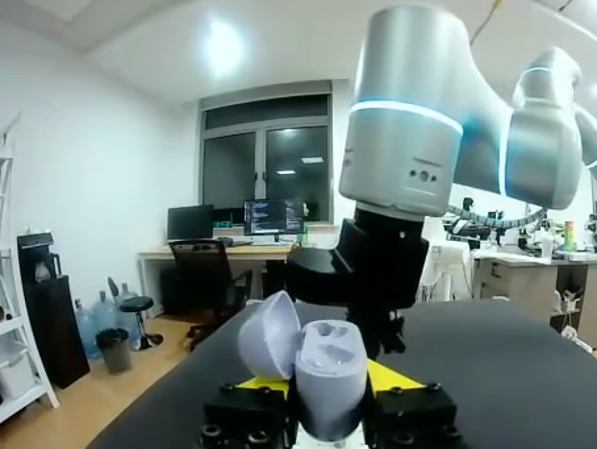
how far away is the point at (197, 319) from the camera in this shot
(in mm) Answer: 2573 millimetres
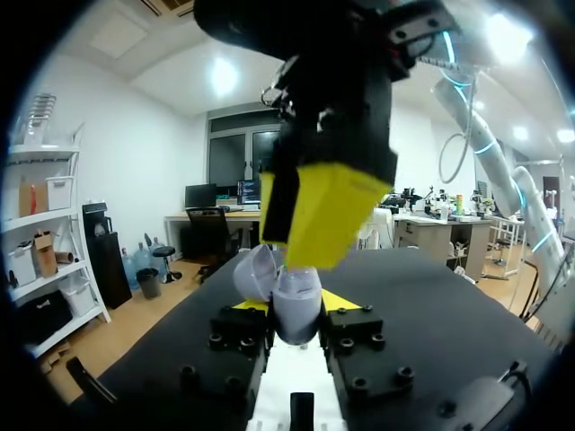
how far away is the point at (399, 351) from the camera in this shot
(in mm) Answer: 183 millimetres
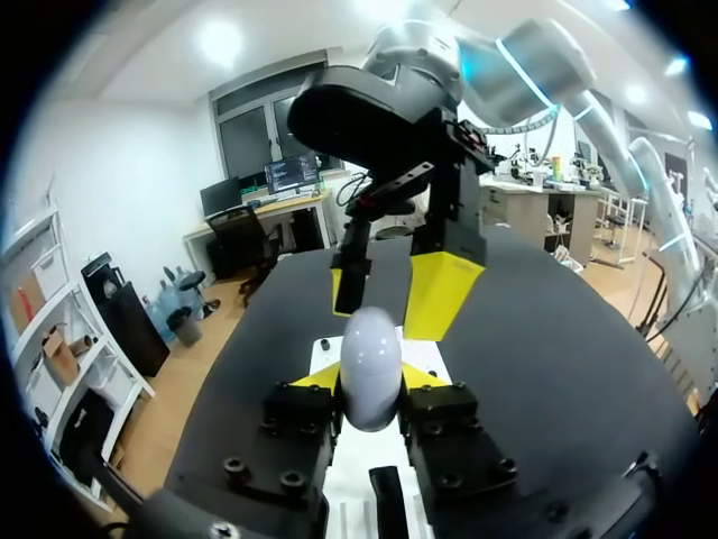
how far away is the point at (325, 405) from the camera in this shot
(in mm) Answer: 66 millimetres
